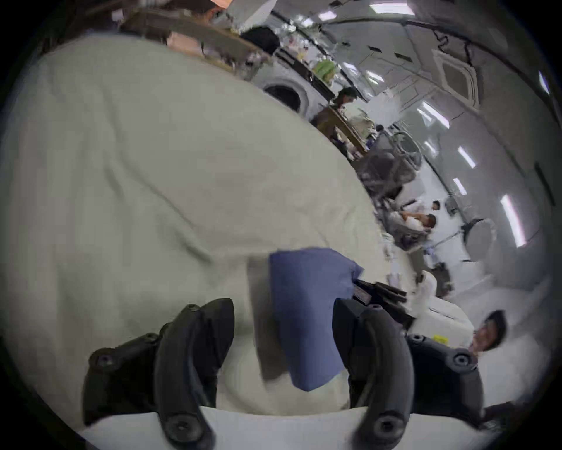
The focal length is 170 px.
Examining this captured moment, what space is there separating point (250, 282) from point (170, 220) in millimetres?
94

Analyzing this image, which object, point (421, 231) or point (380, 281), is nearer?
point (380, 281)

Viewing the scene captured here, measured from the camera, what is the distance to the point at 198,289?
0.116 m

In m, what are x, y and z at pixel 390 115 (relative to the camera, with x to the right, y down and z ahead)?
(4.220, -4.234, 4.578)

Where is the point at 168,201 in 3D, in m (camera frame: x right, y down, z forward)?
(-0.103, -0.022, 0.129)

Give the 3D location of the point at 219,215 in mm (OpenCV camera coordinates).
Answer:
(-63, -10, 165)

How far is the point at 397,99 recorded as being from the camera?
3983mm

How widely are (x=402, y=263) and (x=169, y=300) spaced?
2359 mm

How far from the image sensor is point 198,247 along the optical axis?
13.3cm

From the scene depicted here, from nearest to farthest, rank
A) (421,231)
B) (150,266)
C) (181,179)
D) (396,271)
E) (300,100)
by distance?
(150,266)
(181,179)
(396,271)
(300,100)
(421,231)

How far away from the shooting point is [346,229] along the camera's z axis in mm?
405

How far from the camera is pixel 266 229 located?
205 millimetres

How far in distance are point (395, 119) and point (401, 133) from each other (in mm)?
6123

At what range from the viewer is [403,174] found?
1073 millimetres

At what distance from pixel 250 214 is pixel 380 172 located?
4.740ft

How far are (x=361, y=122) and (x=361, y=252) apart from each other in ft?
4.590

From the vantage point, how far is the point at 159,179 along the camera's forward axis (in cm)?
13.0

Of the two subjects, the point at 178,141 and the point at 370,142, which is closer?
the point at 178,141

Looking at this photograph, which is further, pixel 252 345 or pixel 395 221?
pixel 395 221

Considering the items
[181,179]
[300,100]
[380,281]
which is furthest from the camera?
[300,100]

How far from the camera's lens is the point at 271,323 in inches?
5.77

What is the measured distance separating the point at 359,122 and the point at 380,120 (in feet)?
18.544

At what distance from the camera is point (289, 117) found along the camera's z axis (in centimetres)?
59.9
